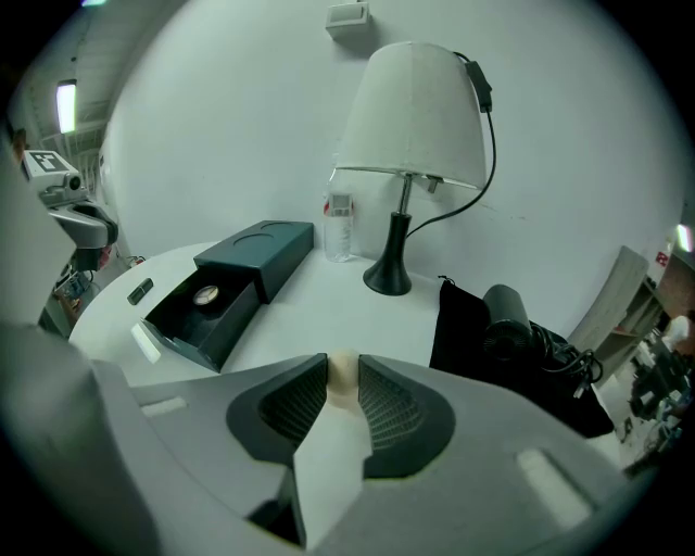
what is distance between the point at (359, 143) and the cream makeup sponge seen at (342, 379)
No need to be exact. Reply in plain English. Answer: My estimate is 22 centimetres.
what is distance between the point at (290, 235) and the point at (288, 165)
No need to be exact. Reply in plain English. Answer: My estimate is 19 centimetres.
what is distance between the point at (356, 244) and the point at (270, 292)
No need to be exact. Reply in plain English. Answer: My estimate is 23 centimetres.
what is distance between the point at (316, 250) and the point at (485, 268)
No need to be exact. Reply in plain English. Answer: My estimate is 43 centimetres.
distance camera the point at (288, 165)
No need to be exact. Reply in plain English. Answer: About 35 centimetres from the camera.
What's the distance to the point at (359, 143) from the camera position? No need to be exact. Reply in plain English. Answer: It's about 15 centimetres away.
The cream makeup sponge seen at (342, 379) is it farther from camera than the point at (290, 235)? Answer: no
